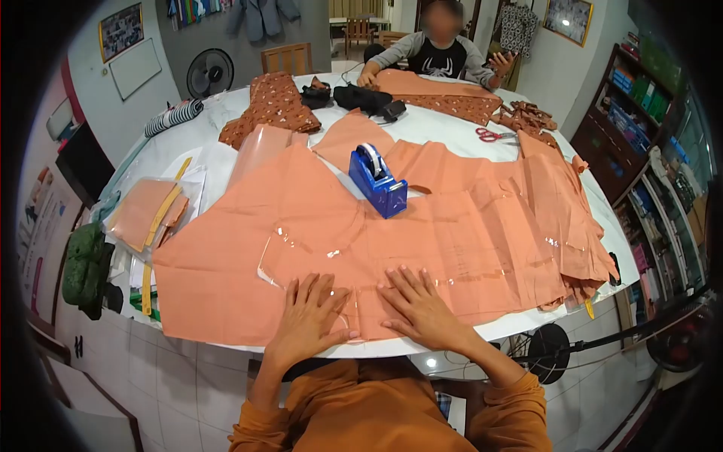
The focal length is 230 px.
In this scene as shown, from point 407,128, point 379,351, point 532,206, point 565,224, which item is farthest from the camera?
point 407,128

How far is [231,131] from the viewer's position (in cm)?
68.2

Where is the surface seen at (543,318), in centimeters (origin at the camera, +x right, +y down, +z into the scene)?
(37.2, 17.9, 36.9)

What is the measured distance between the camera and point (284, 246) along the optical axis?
1.440ft

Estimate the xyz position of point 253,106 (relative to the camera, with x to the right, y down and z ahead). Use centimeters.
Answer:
(-46.0, -50.7, 72.6)

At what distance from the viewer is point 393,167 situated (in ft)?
1.865

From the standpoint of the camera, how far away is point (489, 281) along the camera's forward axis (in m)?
0.406

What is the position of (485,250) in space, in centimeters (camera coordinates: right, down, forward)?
(24.1, 3.4, 44.2)

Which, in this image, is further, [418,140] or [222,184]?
[418,140]

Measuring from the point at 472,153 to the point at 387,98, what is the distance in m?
0.356

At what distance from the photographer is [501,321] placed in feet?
1.195

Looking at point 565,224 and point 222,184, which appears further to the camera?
point 222,184

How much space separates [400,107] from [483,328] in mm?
684

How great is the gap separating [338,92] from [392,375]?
90.4 cm

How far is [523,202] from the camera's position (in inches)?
18.92

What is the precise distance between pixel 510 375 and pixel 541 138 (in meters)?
0.882

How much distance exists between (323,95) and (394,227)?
0.565 meters

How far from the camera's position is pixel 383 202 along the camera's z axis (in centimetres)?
47.1

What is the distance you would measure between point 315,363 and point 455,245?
1.393 ft

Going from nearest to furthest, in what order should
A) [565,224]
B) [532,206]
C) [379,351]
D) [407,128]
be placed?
[379,351] → [565,224] → [532,206] → [407,128]

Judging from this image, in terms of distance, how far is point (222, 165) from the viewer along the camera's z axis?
21.28 inches

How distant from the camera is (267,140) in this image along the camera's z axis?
0.576 meters

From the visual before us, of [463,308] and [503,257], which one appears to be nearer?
[463,308]
